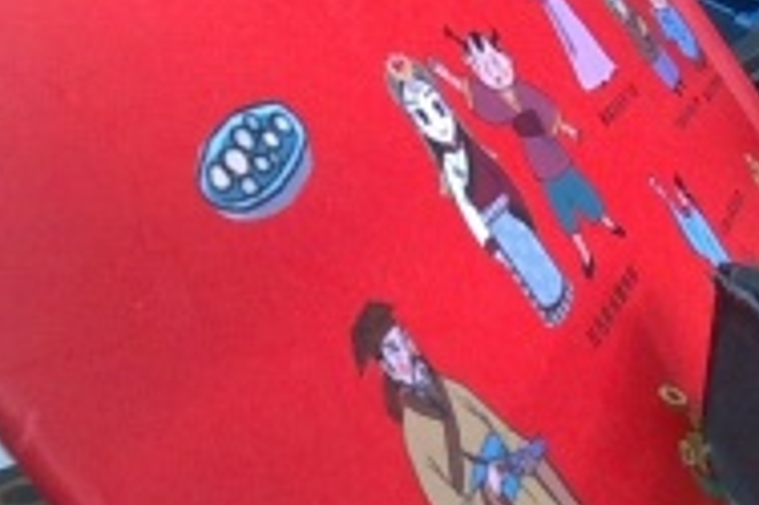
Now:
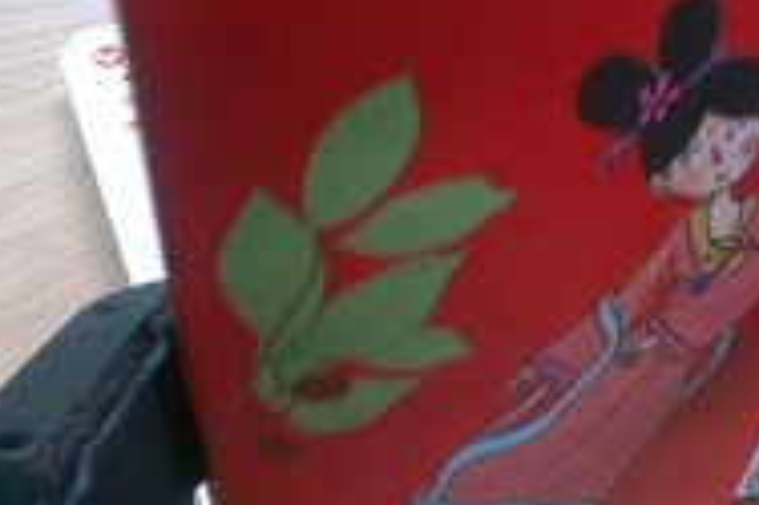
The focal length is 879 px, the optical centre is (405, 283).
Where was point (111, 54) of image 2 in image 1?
hidden
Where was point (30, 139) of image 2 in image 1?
out of view
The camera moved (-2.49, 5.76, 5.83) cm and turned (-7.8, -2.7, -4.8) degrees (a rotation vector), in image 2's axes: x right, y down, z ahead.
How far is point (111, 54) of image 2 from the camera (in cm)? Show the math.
Match in image 1: hidden, so can't triangulate
Depth ≈ 19.9 cm
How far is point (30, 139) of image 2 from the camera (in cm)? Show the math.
Match in image 1: out of view, so can't triangulate
Depth ≈ 18.7 cm
